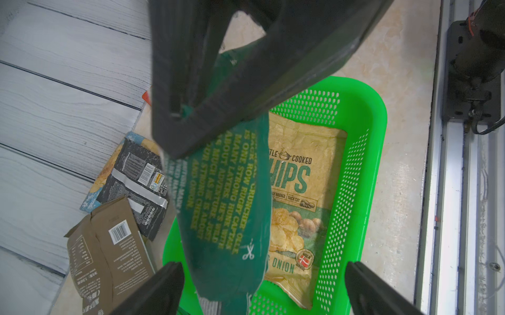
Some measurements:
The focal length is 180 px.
how far in front of the tool tip is the green basket located at (376, 130), along the approach
Use metres. Just the number.
=> 0.176
Find the gripper displacement, left-right and up-down in the camera view, that aligns it with the green basket located at (376, 130). Use metres. Just the number. Use signs: + is right and down.
=> 0.165, -0.018
How far ahead, along the approach direction, is the cream potato chips bag located at (300, 190) from the gripper fingers, in metres? Just the number.
=> 0.202
so is the cream potato chips bag located at (300, 190) left of the tool tip or what
True or false?
=> false
